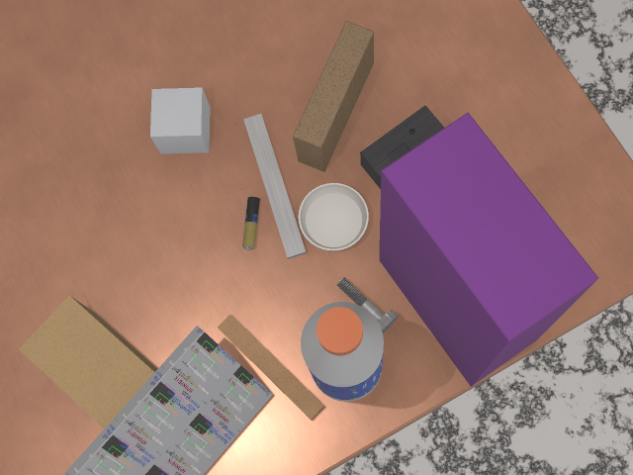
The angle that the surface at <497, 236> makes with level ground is 0°.
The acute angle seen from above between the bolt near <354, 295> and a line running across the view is 45°.
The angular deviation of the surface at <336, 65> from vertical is 90°.
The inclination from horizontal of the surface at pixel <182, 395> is 54°.
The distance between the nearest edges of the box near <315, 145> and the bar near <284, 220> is 0.7 inches.
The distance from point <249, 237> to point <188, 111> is 4.6 inches.
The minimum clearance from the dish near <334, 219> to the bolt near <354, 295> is 0.9 inches.
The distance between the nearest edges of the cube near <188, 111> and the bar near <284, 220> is 1.2 inches.
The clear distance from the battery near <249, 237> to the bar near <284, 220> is 0.3 inches.
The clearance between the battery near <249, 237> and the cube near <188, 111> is 2.2 inches.
